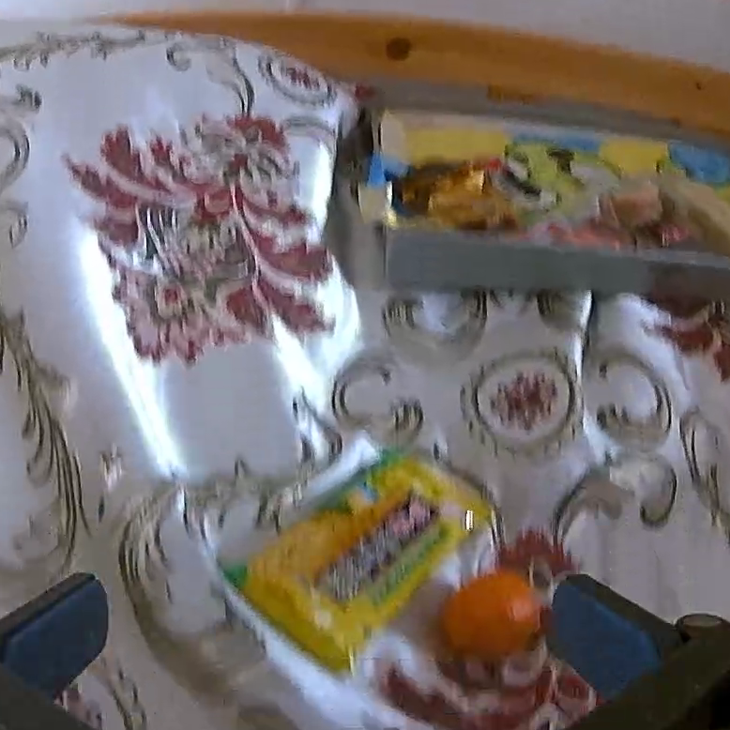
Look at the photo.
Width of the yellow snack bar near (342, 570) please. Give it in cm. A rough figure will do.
5 cm

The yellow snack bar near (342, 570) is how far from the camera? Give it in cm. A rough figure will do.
25 cm

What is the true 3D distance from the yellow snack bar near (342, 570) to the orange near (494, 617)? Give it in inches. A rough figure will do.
2 in

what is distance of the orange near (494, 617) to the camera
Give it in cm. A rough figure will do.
25 cm

